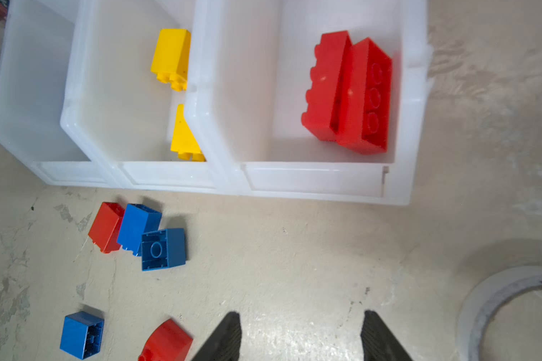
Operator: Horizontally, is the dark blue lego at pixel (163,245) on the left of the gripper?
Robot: Yes.
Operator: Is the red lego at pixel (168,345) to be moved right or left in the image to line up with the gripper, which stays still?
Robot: Right.
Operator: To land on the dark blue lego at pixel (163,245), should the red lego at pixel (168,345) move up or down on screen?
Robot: Up.
